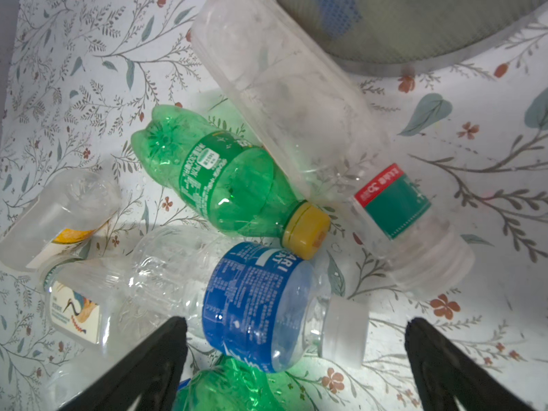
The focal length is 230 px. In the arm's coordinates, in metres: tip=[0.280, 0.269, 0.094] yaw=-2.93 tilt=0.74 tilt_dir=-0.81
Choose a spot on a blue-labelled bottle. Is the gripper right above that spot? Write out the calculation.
Blue-labelled bottle: at (256, 306)
Going straight down, the gripper lands at: (321, 308)
Offset right in the image ≈ -0.028 m
Offset up in the image ≈ 0.003 m
Image right, in the arm's axes = (cos(yaw), sin(yaw)) = (cos(-2.93), sin(-2.93)) = (-0.978, -0.210)
Image up, in the arm's axes = (-sin(yaw), cos(yaw)) = (0.210, -0.978)
Move = offset right × image right + offset up × image up = -0.028 × (-0.978, -0.210) + 0.003 × (0.210, -0.978) = (0.028, 0.003) m
New position = tip + move = (0.280, 0.269) + (0.028, 0.003) = (0.308, 0.272) m
Length of the move = √(0.028² + 0.003²) = 0.028 m
Lined up (within 0.02 m)? 0.028 ≥ 0.02, so no
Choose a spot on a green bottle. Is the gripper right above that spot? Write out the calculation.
Green bottle: at (228, 185)
Going straight down, the gripper lands at: (321, 308)
Offset right in the image ≈ -0.051 m
Offset up in the image ≈ 0.064 m
Image right, in the arm's axes = (cos(yaw), sin(yaw)) = (cos(-2.93), sin(-2.93)) = (-0.978, -0.210)
Image up, in the arm's axes = (-sin(yaw), cos(yaw)) = (0.210, -0.978)
Move = offset right × image right + offset up × image up = -0.051 × (-0.978, -0.210) + 0.064 × (0.210, -0.978) = (0.063, -0.052) m
New position = tip + move = (0.280, 0.269) + (0.063, -0.052) = (0.343, 0.217) m
Length of the move = √(0.063² + (-0.052)²) = 0.082 m
Lined up (within 0.02 m)? 0.082 ≥ 0.02, so no
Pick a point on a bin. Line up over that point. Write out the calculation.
Bin: at (398, 36)
Going straight down, the gripper lands at: (321, 308)
Offset right in the image ≈ 0.046 m
Offset up in the image ≈ 0.139 m
Image right, in the arm's axes = (cos(yaw), sin(yaw)) = (cos(-2.93), sin(-2.93)) = (-0.978, -0.210)
Image up, in the arm's axes = (-sin(yaw), cos(yaw)) = (0.210, -0.978)
Move = offset right × image right + offset up × image up = 0.046 × (-0.978, -0.210) + 0.139 × (0.210, -0.978) = (-0.016, -0.146) m
New position = tip + move = (0.280, 0.269) + (-0.016, -0.146) = (0.264, 0.123) m
Length of the move = √((-0.016)² + (-0.146)²) = 0.147 m
Already lined up (within 0.02 m)? 0.147 ≥ 0.02, so no
